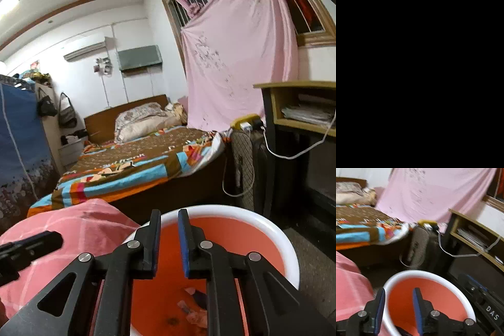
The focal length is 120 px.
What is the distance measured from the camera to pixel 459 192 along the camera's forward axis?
3.168ft

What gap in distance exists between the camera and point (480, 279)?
0.935 m

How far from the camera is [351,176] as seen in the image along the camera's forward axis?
1.744 meters

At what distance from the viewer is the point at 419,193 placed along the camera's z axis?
127.3 cm

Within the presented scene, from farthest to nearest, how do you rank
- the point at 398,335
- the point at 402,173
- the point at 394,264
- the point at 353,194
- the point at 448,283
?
1. the point at 353,194
2. the point at 402,173
3. the point at 394,264
4. the point at 448,283
5. the point at 398,335

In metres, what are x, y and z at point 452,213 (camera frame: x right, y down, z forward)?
(0.212, -0.244, 0.695)

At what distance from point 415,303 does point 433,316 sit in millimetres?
28

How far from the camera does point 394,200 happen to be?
59.37 inches

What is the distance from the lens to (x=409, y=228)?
87.1cm

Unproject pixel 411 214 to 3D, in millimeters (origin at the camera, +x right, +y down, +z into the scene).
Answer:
(-97, -462, 1371)

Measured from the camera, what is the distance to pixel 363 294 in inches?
7.49

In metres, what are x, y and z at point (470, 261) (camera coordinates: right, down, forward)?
(0.466, 0.076, 0.995)

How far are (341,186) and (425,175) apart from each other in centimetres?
141.1

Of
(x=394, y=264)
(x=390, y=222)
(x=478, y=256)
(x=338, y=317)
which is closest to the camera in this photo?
(x=338, y=317)

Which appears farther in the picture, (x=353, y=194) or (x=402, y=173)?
(x=353, y=194)

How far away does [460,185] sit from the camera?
3.104ft

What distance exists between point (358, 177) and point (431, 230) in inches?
88.72

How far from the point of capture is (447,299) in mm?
372

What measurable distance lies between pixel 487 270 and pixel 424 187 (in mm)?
1093

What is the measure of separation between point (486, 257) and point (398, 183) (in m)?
1.510

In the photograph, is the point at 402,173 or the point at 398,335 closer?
the point at 398,335

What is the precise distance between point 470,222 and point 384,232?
0.600 m

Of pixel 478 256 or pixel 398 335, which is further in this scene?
pixel 478 256
